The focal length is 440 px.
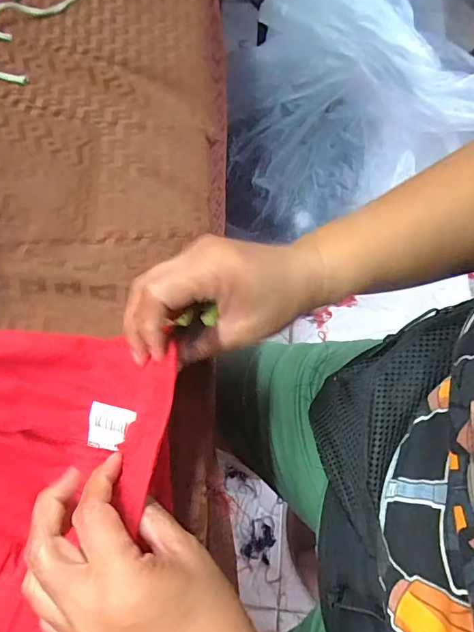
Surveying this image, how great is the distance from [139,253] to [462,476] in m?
0.259

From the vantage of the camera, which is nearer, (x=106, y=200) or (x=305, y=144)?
(x=106, y=200)

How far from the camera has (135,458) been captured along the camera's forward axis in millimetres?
230

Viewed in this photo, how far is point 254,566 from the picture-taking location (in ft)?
2.755

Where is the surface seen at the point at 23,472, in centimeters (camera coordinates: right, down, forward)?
(-13.0, 9.6, 25.6)

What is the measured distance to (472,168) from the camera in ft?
1.012

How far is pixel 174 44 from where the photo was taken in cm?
46.7

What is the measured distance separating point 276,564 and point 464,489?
2.527 ft

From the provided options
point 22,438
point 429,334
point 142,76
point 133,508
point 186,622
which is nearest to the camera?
point 186,622

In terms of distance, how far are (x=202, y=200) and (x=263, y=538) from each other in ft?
2.438

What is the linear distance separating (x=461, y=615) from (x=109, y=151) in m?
0.405

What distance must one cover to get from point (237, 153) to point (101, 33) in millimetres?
432

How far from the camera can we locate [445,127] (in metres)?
0.848

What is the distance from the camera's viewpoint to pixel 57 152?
403 mm

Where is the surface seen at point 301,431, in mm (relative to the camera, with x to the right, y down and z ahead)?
(65, 117, 432)

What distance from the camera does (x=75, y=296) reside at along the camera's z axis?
12.74 inches

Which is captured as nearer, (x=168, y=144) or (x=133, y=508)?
(x=133, y=508)

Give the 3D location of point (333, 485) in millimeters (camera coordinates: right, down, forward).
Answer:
(75, 134, 334)

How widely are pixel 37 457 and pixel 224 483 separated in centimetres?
68.6

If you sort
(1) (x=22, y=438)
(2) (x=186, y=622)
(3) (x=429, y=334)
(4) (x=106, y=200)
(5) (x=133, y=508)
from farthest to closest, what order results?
(4) (x=106, y=200) > (3) (x=429, y=334) > (1) (x=22, y=438) > (5) (x=133, y=508) > (2) (x=186, y=622)

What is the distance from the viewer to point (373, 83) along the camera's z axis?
2.655 ft

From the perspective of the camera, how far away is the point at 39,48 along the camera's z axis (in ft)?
1.507

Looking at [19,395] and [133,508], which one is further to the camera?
[19,395]
